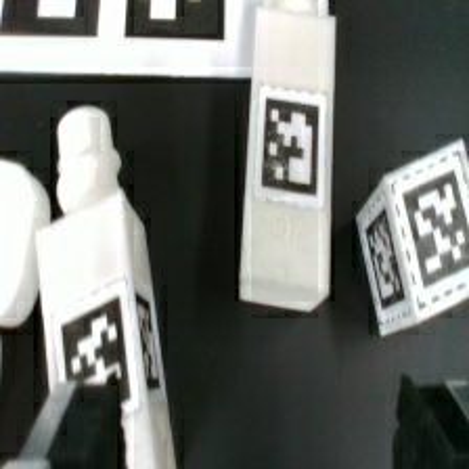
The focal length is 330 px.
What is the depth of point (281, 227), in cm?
11.5
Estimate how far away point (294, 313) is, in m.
0.140
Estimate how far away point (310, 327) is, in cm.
14.0
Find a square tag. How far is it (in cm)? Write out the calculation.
Location: (289, 145)
Opposite edges: (256, 145), (323, 147)
Apparent size = sqrt((323 - 256)^2 + (147 - 145)^2) = 67 px
Real size: about 2.4 cm
Distance = focal length * real size / apparent size = 330 * 2.4 / 67 = 11.8 cm
